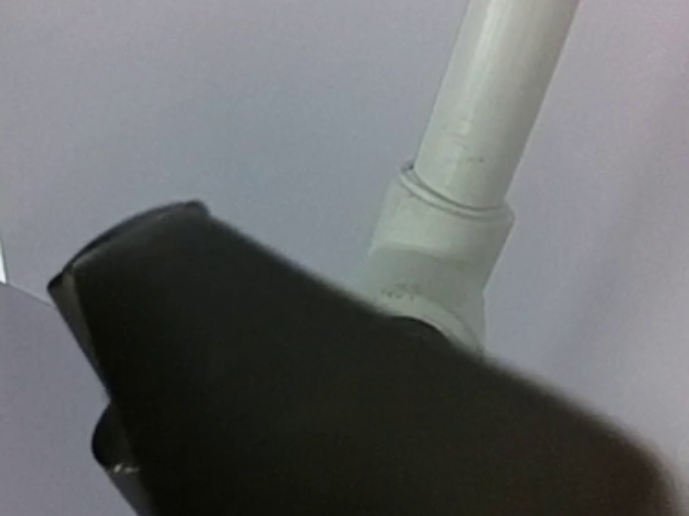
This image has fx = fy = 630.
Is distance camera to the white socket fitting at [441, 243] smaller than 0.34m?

yep

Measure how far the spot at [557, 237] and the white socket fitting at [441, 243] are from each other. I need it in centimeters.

~38.1cm

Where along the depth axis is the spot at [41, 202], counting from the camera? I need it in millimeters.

About 687mm.

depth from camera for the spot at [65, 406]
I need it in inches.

I'd estimate 26.0in.

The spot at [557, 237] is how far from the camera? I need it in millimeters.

503mm.

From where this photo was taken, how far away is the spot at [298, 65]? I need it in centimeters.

I'd estimate 50.2cm.

